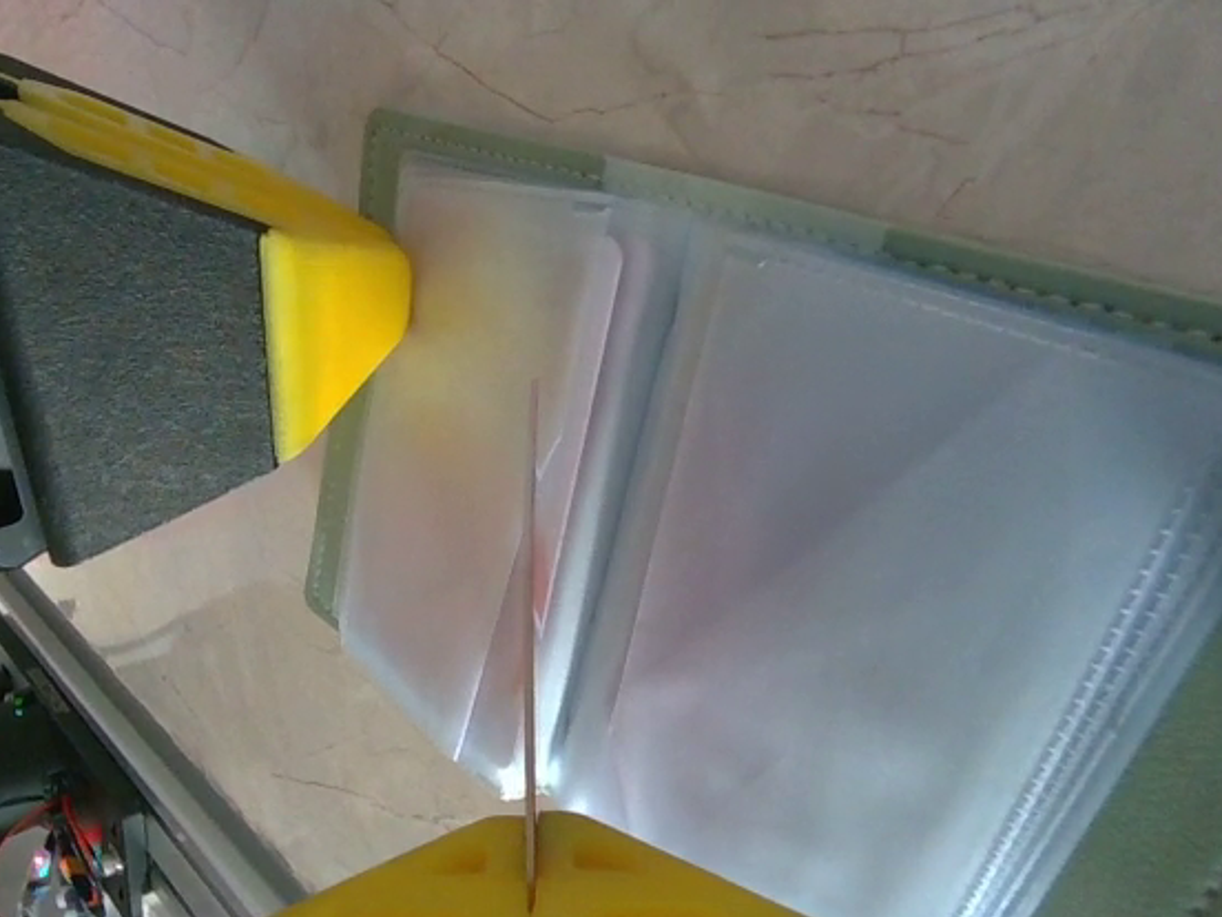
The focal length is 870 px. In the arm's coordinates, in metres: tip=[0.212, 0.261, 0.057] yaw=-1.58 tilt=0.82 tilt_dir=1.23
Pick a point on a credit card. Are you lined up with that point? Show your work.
Credit card: at (530, 599)
Spot straight below the gripper: (753, 730)
Gap right in the picture ≈ -0.041 m
Gap up in the picture ≈ 0.012 m
Picture right, in the arm's axes = (cos(yaw), sin(yaw)) = (cos(-1.58), sin(-1.58)) = (-0.009, -1.000)
Picture up, in the arm's axes = (-sin(yaw), cos(yaw)) = (1.000, -0.009)
Move = gap right × picture right + gap up × picture up = -0.041 × (-0.009, -1.000) + 0.012 × (1.000, -0.009) = (0.012, 0.041) m
Target = tip + move = (0.212, 0.261) + (0.012, 0.041) = (0.224, 0.302) m
Length of the move = √(0.012² + 0.041²) = 0.043 m
Lined up (within 0.02 m)? 0.043 ≥ 0.02, so no
